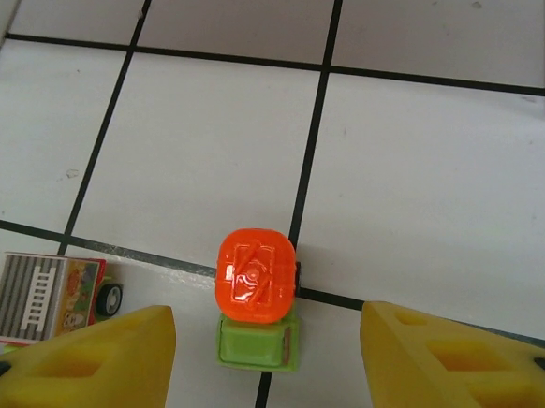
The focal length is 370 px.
(1) In this image, how far are the gripper's fingertips from the orange-topped vehicle located at (257, 281)? Round it. Spell it out.
Solution: Two centimetres
